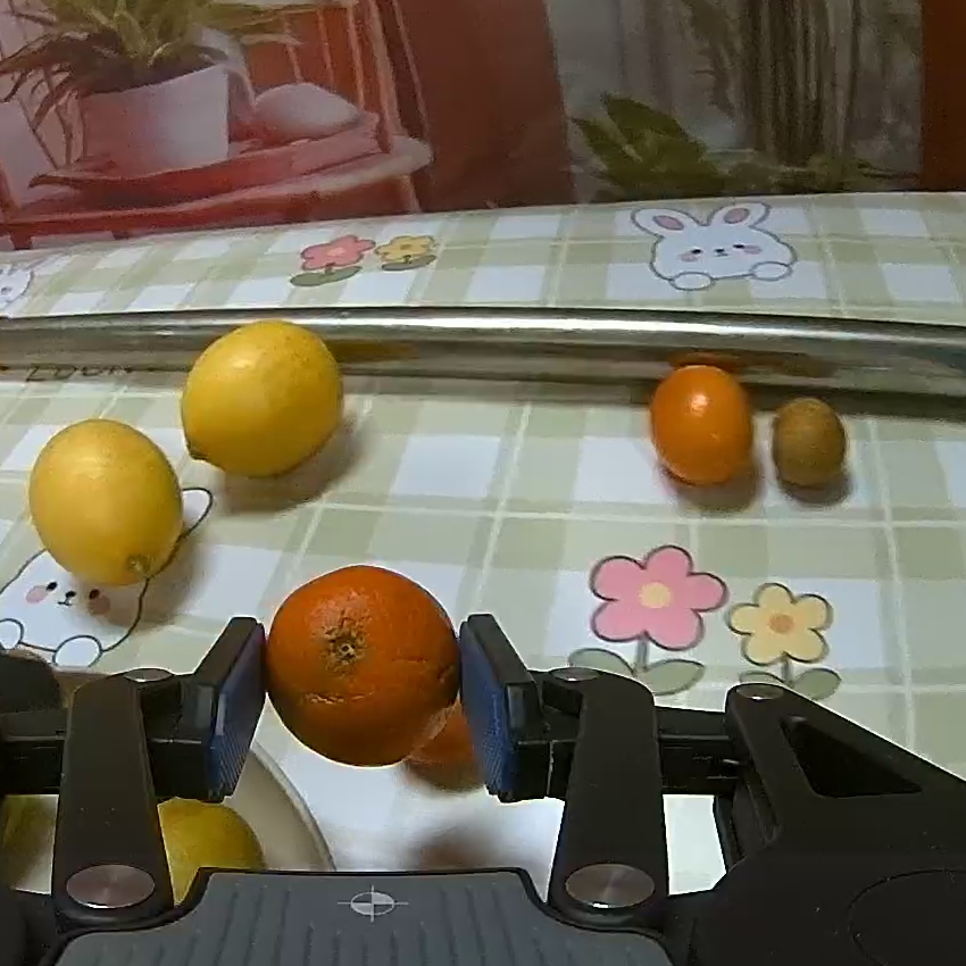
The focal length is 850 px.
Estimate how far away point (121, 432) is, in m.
0.291
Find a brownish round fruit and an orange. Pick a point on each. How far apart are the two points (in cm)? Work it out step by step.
Brownish round fruit: pixel (808, 431), depth ~ 24.5 cm
Orange: pixel (359, 663), depth ~ 12.9 cm
Difference in the image plane ~ 14.7 cm
Depth difference = 24.5 - 12.9 = 11.6 cm
Distance = sqrt(difference in the image plane**2 + depth difference**2) = sqrt(14.7**2 + 11.6**2) = 18.7 cm
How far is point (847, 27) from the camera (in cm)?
48.8
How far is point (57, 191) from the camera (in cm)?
75.0
